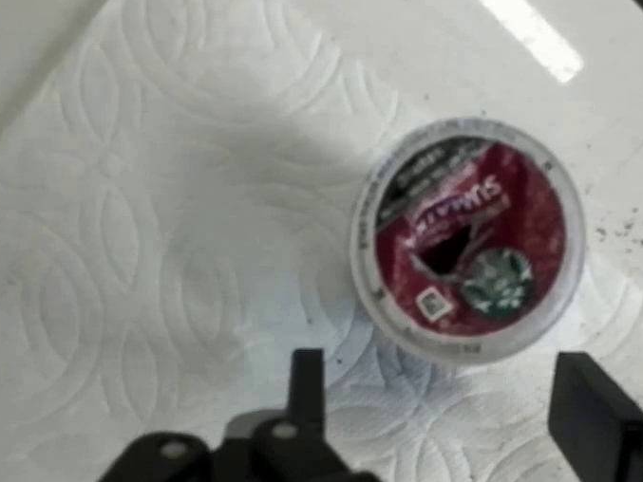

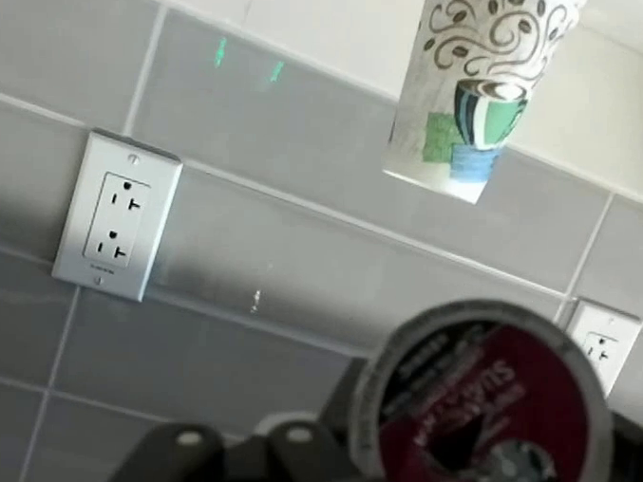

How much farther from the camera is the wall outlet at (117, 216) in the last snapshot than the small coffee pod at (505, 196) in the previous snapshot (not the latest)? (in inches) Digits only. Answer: 14.9
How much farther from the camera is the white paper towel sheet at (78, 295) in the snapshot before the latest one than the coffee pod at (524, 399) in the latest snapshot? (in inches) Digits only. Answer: 2.0
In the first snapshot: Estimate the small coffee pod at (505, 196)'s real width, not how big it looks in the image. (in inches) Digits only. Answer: 1.9
